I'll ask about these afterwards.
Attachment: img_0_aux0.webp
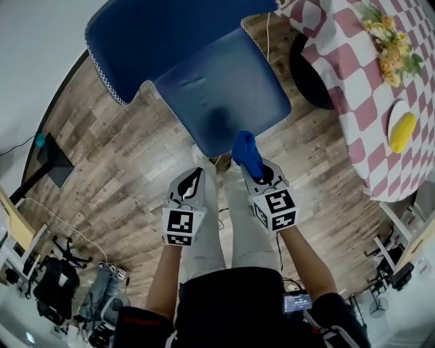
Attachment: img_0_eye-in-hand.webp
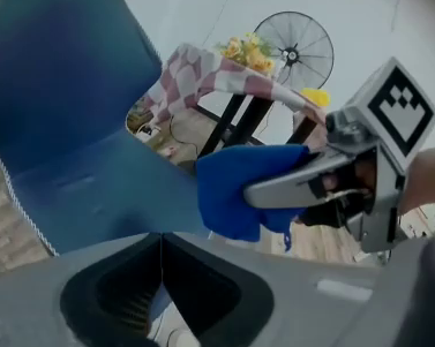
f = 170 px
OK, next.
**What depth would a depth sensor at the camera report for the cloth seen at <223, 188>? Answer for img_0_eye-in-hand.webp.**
19.2 cm.

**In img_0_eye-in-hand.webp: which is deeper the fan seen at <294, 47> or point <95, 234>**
The fan seen at <294, 47>.

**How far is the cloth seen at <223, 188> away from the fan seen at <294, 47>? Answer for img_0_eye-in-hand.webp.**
173.9 cm.

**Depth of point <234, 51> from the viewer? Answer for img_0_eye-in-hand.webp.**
49.1 cm.

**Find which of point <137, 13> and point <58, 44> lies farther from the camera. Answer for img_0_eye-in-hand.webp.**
Point <137, 13>.

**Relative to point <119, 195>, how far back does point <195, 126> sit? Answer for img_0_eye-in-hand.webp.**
148.1 cm.

